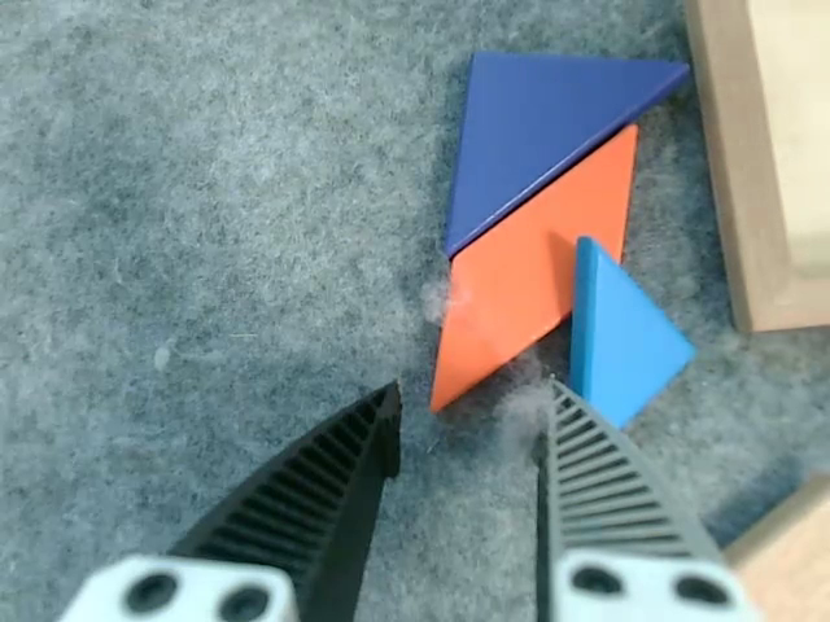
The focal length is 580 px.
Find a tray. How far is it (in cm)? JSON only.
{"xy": [759, 154], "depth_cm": 11.9}
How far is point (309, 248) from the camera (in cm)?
14.4
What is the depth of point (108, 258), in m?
0.15
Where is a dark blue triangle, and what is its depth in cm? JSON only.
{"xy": [545, 122], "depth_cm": 12.7}
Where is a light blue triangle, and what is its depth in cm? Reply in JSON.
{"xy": [621, 342], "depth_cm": 11.5}
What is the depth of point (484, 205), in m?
0.13
